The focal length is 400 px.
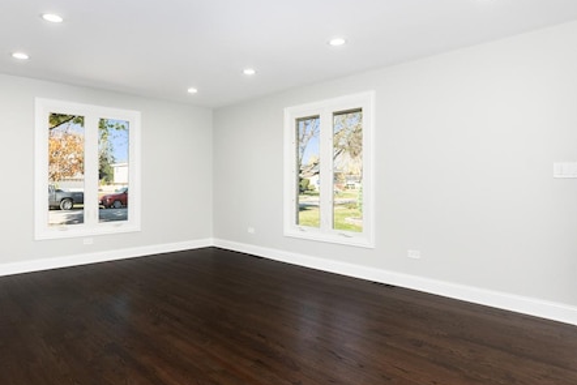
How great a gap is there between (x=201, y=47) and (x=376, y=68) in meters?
2.17

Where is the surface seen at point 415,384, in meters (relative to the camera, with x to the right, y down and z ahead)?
(0.77, 1.17, 2.57)

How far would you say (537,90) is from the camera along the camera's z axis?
151 inches

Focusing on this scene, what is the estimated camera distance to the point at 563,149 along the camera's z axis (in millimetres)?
3724

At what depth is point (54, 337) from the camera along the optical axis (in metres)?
3.13

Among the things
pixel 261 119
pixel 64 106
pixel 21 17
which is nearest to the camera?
pixel 21 17

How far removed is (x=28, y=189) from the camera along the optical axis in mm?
5198

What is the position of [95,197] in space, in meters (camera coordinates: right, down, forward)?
(-2.95, 0.08, 5.94)

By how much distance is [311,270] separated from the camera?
18.4ft

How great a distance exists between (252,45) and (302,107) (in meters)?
1.95

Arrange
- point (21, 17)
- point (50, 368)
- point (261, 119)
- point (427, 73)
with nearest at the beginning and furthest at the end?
point (50, 368) → point (21, 17) → point (427, 73) → point (261, 119)

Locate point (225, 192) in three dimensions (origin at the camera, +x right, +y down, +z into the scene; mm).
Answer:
(-1167, -8, 7210)

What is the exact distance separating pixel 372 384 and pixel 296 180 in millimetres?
3870

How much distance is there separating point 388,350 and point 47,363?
7.92 ft

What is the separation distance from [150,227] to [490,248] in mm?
4948

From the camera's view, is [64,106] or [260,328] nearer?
[260,328]

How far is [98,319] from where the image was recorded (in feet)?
11.7

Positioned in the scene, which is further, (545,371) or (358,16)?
(358,16)

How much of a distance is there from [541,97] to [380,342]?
2.67 m

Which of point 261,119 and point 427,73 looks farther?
point 261,119

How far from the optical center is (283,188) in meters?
6.20

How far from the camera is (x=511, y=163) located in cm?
402

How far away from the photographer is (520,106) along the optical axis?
13.0 feet
